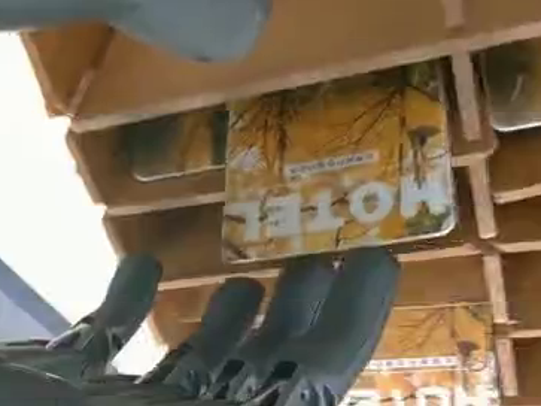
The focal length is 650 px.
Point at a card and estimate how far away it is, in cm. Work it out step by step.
Pixel: (337, 145)
Endpoints: (227, 176), (449, 148)
Size in pixels = √((449 - 227)² + (176 - 148)²) = 224 px
True size ≈ 5.4 cm
Distance from the camera = focal length × true size / size in pixels = 650 × 5.4 / 224 = 15.7 cm
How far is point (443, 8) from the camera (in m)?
0.142
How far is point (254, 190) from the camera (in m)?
0.161
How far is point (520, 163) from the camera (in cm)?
15.0
